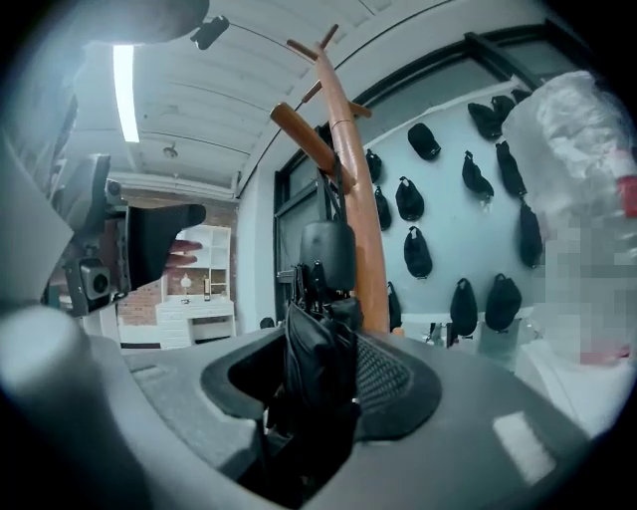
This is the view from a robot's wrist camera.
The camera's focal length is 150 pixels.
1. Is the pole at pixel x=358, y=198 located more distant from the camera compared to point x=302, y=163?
Nope.
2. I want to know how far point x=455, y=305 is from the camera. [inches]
21.2 in.
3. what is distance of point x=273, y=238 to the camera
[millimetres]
1868 mm.
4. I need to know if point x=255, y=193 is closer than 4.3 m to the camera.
Yep.
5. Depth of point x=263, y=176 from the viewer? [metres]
1.880 m.
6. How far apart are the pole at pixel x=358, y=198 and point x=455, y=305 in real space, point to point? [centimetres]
78.2 cm.
